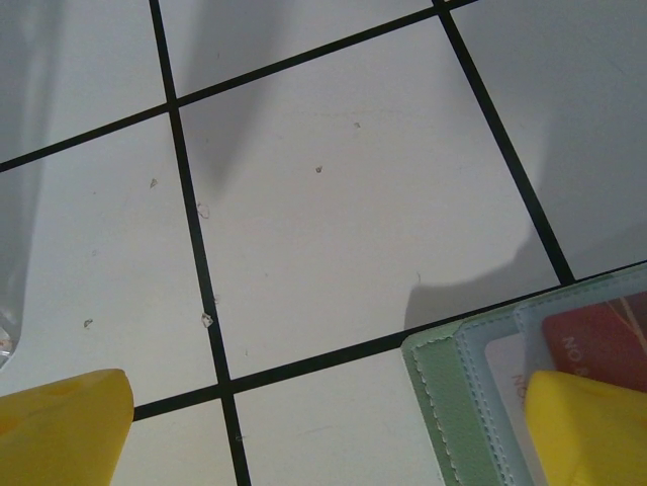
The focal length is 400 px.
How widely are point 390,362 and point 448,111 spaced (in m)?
0.078

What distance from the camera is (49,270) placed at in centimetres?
13.6

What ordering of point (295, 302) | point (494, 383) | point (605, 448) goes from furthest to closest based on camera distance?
point (295, 302)
point (494, 383)
point (605, 448)

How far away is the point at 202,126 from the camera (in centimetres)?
14.0

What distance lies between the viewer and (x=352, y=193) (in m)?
0.124

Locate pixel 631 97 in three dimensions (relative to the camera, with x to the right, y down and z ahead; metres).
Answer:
(0.091, -0.043, 0.116)

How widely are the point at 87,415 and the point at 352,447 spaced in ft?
0.211

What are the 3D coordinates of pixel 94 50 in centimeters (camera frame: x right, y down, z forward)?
(-9.0, -7.8, 15.8)

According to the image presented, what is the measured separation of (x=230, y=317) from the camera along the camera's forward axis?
0.121 m

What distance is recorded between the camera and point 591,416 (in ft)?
0.244

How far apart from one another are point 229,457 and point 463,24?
15.2 cm

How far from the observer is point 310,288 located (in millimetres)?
119

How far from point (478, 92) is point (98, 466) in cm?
14.1

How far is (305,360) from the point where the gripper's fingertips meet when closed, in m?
0.021

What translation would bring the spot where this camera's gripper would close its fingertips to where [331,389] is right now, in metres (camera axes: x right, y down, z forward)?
(0.001, 0.006, 0.017)

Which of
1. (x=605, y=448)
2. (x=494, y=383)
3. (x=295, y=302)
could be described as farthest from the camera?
(x=295, y=302)

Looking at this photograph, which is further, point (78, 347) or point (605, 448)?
point (78, 347)

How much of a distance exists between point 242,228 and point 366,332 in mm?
50

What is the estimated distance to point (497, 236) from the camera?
4.45 inches

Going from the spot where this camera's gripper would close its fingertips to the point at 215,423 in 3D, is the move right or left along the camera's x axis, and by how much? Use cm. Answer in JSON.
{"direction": "left", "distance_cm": 3.2}

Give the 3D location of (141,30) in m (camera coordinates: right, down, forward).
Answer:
(-0.071, -0.084, 0.156)

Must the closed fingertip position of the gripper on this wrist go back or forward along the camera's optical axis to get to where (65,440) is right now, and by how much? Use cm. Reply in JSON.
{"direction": "back", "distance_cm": 2.2}

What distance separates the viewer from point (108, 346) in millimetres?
125

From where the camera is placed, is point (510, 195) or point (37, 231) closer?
point (510, 195)

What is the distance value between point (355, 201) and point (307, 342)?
0.044m

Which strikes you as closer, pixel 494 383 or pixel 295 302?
pixel 494 383

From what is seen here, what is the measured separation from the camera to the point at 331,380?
111mm
